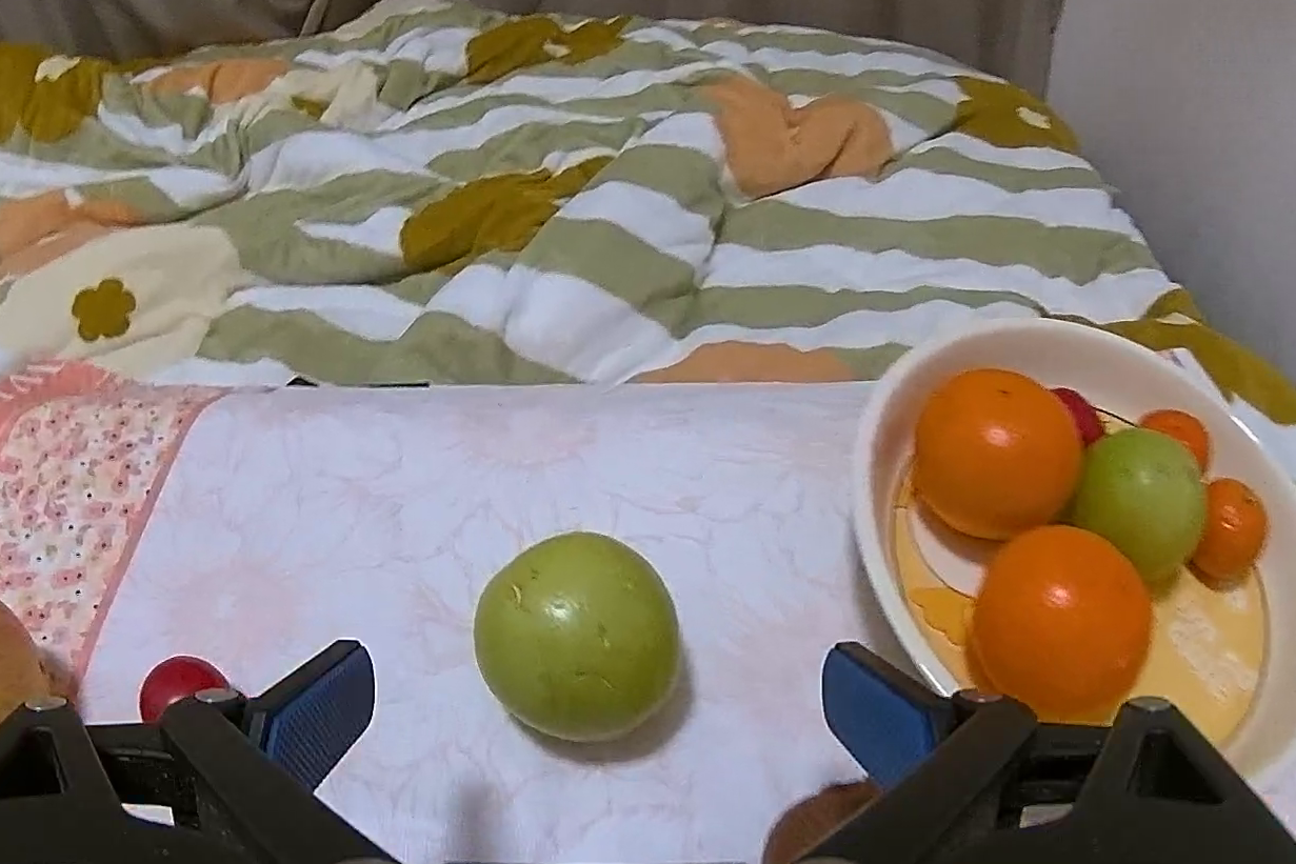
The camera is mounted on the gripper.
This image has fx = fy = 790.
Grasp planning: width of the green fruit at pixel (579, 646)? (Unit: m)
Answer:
0.053 m
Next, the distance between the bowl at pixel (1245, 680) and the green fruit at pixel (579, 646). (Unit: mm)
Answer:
237 mm
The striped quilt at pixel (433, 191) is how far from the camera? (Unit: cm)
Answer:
73.4 cm
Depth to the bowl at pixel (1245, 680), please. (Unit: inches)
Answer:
7.8 in
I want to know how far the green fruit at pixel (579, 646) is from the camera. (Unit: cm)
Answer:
19.1 cm
